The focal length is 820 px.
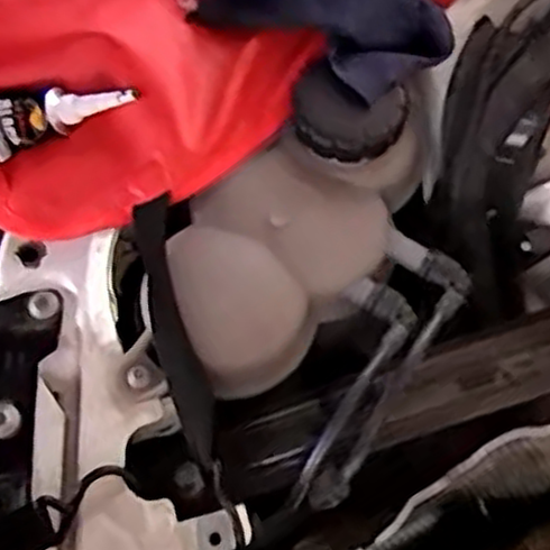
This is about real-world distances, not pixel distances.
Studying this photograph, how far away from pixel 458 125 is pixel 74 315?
253 millimetres

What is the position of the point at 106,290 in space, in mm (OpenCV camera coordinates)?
(-97, 9, 471)

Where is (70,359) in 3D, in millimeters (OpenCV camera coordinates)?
(-117, 48, 470)

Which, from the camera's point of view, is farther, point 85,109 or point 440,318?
point 85,109

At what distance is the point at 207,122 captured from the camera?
49.3 centimetres

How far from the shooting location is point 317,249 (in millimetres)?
475

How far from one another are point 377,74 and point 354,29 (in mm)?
32

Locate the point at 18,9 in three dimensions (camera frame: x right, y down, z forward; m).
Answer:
(-0.177, -0.183, 0.558)

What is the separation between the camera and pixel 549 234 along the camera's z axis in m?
0.498

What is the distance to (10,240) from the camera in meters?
0.497

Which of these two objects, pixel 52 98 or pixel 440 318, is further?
pixel 52 98

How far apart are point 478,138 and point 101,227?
0.763 ft

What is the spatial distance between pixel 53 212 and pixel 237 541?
21.9 centimetres

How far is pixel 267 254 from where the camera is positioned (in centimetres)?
47.2

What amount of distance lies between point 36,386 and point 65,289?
0.061 m

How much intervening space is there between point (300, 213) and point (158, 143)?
96 millimetres

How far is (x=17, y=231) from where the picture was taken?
1.607ft

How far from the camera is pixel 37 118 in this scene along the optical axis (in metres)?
0.522

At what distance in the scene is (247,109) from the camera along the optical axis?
0.495m

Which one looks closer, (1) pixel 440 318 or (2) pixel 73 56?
(1) pixel 440 318

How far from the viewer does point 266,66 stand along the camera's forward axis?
50.6 centimetres
